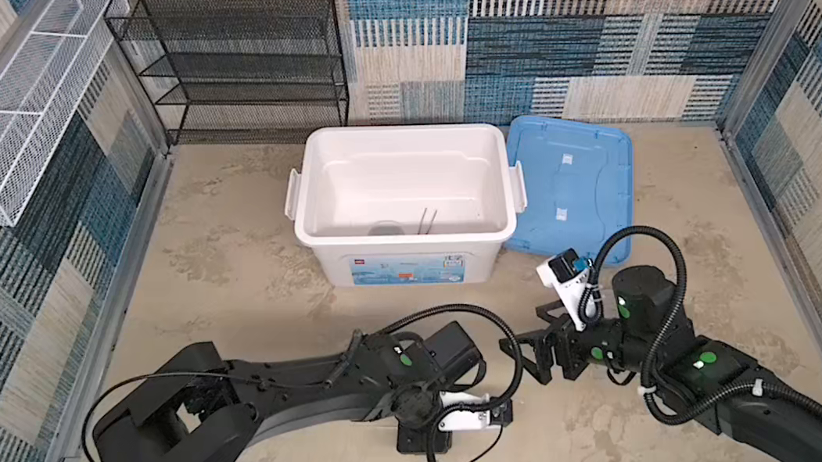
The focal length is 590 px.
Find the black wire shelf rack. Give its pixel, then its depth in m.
(216, 51), 1.117 m
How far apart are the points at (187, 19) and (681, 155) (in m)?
0.988
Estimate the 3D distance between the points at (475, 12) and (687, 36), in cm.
40.9
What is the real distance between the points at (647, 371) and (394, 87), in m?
0.762
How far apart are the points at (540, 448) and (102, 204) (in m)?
0.833
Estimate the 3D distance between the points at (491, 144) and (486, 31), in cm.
25.2
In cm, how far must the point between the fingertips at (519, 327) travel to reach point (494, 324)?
10.5
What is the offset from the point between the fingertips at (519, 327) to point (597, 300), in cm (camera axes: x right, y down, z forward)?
8.0, -5.3, -8.8
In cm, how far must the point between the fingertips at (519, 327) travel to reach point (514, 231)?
14.0
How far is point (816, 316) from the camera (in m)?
1.019
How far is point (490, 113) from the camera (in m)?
1.263
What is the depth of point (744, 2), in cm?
107.5
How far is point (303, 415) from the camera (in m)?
0.526
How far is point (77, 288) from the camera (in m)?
0.958
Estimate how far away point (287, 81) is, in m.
1.177
